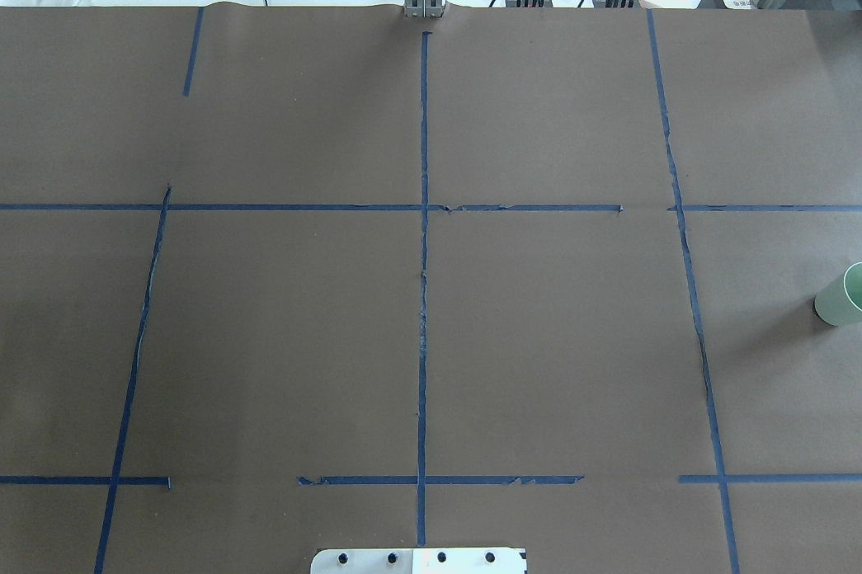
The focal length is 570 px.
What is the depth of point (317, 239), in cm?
87.9
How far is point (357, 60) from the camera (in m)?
0.99
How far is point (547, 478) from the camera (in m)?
0.76
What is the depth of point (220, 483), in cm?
75.0
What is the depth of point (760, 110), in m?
0.97
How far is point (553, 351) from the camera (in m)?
0.82
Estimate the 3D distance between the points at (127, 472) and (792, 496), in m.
0.88
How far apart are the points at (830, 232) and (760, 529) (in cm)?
46.2
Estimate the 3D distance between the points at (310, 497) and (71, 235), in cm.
54.3
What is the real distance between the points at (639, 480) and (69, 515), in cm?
74.3
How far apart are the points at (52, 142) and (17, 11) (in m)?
0.30
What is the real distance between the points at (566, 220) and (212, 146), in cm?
58.2
